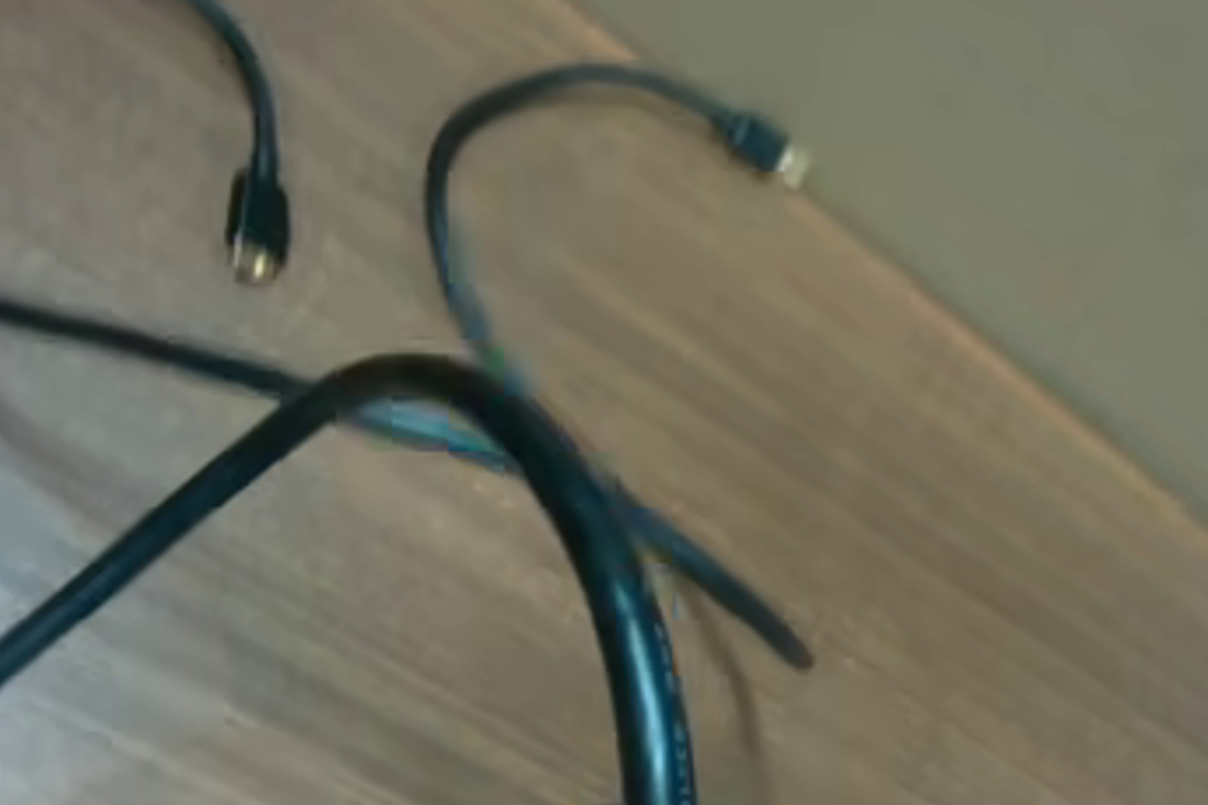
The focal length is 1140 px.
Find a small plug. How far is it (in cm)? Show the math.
Location: (257, 190)
Endpoints: (259, 173), (259, 281)
Size in the image = 281 − 173 = 108 px
Actual size ≈ 3.0 cm
Distance from the camera = focal length × actual size ÷ size in the image = 1140 × 3.0 ÷ 108 = 31.7 cm
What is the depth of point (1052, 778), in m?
0.358
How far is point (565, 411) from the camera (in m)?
0.325
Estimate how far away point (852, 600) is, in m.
0.347
